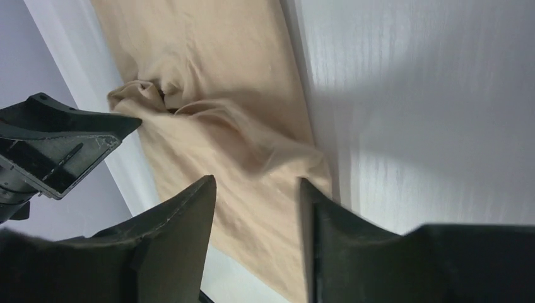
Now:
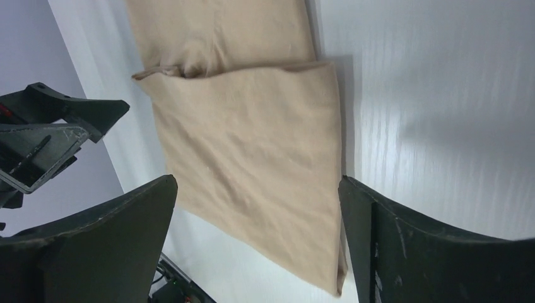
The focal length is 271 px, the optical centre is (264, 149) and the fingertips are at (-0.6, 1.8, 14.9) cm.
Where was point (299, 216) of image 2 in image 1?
[291, 246]
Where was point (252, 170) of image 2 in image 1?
[240, 194]
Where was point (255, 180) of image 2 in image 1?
[244, 205]
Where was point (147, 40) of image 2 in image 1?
[121, 48]
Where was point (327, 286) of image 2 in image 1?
out of view
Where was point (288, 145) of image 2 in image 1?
[276, 175]
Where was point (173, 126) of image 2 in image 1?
[158, 141]
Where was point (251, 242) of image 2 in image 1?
[245, 265]
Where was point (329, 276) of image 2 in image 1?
out of view
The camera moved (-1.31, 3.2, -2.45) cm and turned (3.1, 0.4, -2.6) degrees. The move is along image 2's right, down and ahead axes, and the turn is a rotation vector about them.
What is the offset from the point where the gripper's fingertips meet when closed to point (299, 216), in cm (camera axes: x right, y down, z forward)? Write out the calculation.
Match in image 1: (291, 246)
Lens distortion: small
Without the rotation = (291, 246) rotated by (-3.1, -0.4, 2.6) degrees = (285, 264)
Disparity in y = 264 − 216 = 48 px
Pixels from centre = 264 − 149 = 115 px
Depth = (focal length × move down − pixels from centre × move ahead) / disparity = (271 × 3.2 − 115 × (-2.45)) / 48 = (867.2 − (-281.75)) / 48 = 1148.95 / 48 = 23.9 cm
Right of the camera = (x − centre x) × depth / focal length = (299 − 264) × 23.9 / 271 = 3.1 cm
Down from the camera = (y − centre y) × depth / focal length = (216 − 149) × 23.9 / 271 = 5.9 cm
Offset = (right, down, depth) − fingertips = (3.1, 5.9, 23.9) − (-0.6, 1.8, 14.9) = (3.7, 4.1, 9.0) cm
If I closed now, would that point be between the fingertips? no
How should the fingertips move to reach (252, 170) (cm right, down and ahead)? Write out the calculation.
Match in image 1: (240, 194)
Lens distortion: small
Without the rotation = (240, 194) rotated by (-3.1, -0.4, 2.6) degrees = (235, 208)
Disparity in y = 208 − 170 = 38 px
Pixels from centre = 208 − 149 = 59 px
Depth = (focal length × move down − pixels from centre × move ahead) / disparity = (271 × 3.2 − 59 × (-2.45)) / 38 = (867.2 − (-144.55)) / 38 = 1011.75 / 38 = 26.6 cm
Right of the camera = (x − centre x) × depth / focal length = (252 − 264) × 26.6 / 271 = -1.2 cm
Down from the camera = (y − centre y) × depth / focal length = (170 − 149) × 26.6 / 271 = 2.1 cm
Offset = (right, down, depth) − fingertips = (-1.2, 2.1, 26.6) − (-0.6, 1.8, 14.9) = (-0.6, 0.3, 11.7) cm
If I closed now, would that point be between the fingertips? no
